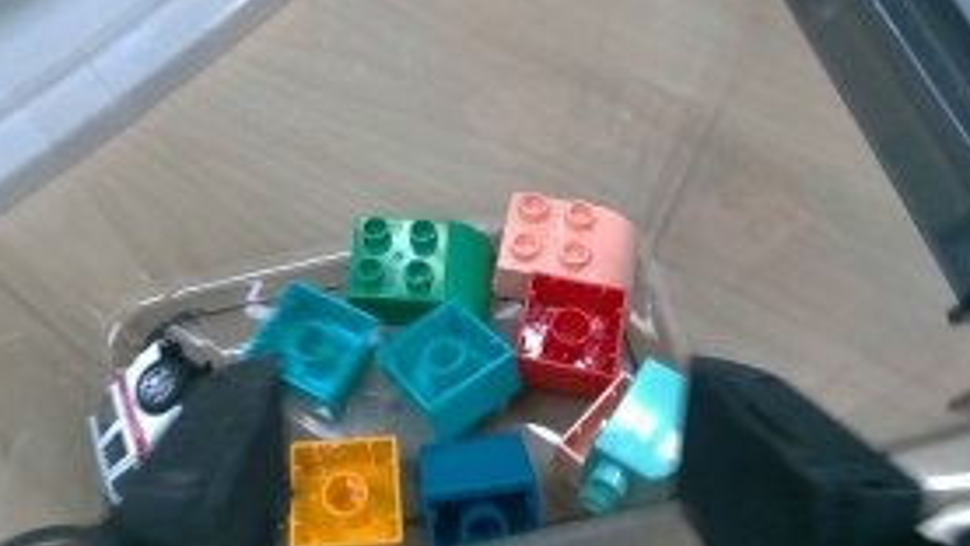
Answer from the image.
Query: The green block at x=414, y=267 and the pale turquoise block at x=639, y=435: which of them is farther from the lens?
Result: green block
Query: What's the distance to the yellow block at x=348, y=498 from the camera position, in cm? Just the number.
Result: 22.2
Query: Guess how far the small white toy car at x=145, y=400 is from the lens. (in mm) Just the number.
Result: 215
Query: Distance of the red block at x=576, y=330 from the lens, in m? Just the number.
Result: 0.245
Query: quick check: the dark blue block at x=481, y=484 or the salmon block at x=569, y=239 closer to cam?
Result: dark blue block
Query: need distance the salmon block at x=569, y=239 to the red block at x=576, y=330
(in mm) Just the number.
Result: 33
